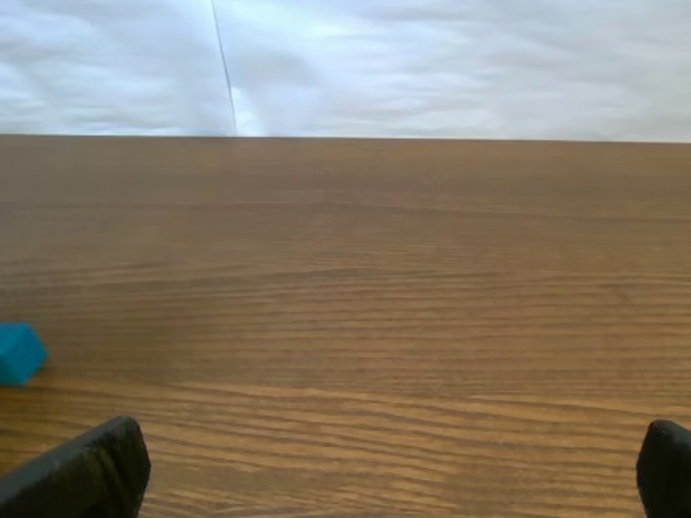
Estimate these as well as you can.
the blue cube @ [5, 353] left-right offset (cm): 23 left
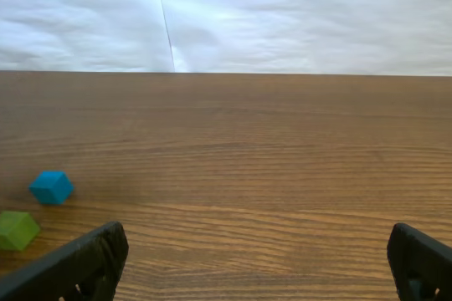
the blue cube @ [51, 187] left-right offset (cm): 23 left
